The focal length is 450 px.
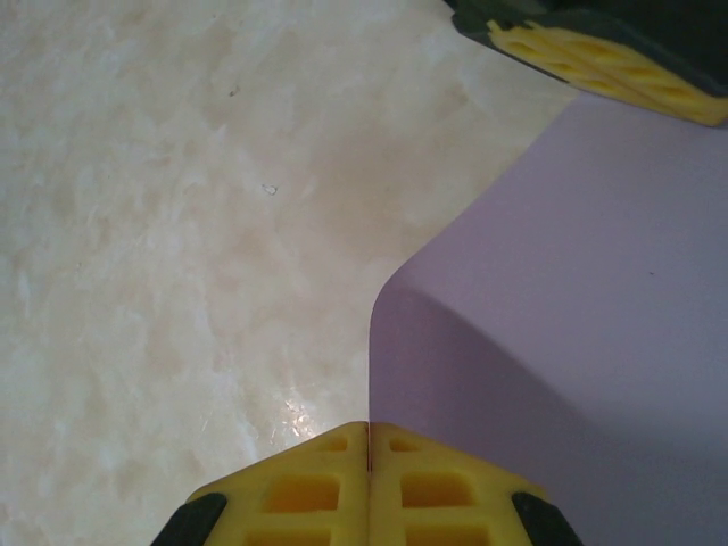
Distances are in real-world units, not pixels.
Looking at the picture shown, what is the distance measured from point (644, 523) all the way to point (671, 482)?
0.011 metres

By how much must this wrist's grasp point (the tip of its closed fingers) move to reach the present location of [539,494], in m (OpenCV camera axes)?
(0.025, -0.004, -0.029)

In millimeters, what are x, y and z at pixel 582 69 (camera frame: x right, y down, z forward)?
(49, -46, 99)

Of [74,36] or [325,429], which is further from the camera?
[74,36]

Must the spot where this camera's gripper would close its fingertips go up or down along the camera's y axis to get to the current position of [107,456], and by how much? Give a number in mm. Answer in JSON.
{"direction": "down", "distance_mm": 32}

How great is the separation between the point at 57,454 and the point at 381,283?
0.150 metres

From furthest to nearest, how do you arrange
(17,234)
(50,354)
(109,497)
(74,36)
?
(74,36) → (17,234) → (50,354) → (109,497)

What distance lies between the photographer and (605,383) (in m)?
0.106

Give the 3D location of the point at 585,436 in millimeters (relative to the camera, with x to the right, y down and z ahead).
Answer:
(52, 37, 105)

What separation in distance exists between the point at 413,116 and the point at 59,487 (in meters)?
0.192

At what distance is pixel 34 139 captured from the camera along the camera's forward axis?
0.836 feet

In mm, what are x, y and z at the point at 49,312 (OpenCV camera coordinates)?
(-146, 16, 205)

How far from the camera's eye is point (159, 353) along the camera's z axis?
16.9 cm

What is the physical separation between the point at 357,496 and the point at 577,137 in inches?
4.44

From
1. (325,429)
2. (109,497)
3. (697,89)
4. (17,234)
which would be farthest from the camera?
(17,234)

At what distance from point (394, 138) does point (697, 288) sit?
9.7 cm

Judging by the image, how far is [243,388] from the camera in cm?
14.9

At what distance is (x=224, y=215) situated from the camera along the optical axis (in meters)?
0.175

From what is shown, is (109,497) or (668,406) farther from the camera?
(109,497)

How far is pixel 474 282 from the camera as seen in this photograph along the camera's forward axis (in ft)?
0.414

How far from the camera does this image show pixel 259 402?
0.476ft

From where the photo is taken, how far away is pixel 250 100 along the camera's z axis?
0.187 meters

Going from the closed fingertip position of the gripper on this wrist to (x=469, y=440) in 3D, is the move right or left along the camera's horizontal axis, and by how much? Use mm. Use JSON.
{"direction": "right", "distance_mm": 27}

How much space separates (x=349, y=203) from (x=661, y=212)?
0.090m

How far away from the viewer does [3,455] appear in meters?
0.190

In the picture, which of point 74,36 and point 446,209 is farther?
point 74,36

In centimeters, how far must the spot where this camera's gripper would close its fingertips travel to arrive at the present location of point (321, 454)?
2.0
